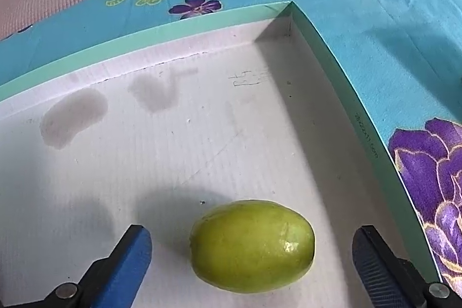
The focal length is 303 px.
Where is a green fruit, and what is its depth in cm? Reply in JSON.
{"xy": [251, 245], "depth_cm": 10.6}
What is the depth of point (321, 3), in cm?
23.9
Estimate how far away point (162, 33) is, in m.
0.194
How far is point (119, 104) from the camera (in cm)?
19.4
